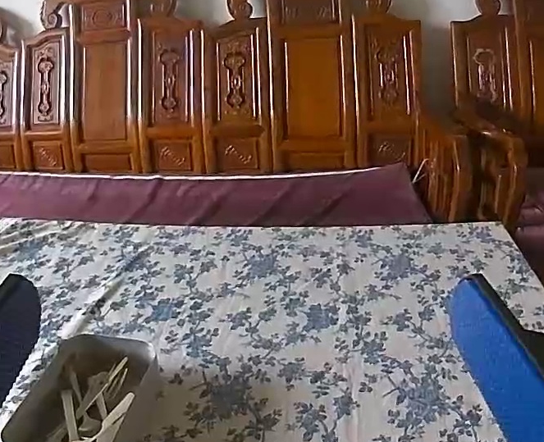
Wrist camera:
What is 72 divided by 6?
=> 72 divided by 6 is 12.
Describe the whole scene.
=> A table covered with a white cloth with a blue floral pattern fills the lower part of the view, and a grey container holding several pale, slender items sits at the lower left. Behind the table is a glossy, carved wooden bench with a dark purplish-red cushion, and part of another wooden seat is on the right. The blue and black fingers of a gripper come in from the left and right edges.
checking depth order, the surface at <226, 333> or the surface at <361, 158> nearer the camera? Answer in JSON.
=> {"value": "surface at <226, 333>"}
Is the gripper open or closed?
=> The gripper is open, with its two fingers far apart.
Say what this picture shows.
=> It shows a table with a floral cloth and a grey container of utensil-like items on it, in front of a carved wooden bench, with a gripper's blue fingers at the sides.
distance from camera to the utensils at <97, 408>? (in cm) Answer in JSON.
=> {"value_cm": 54.3}
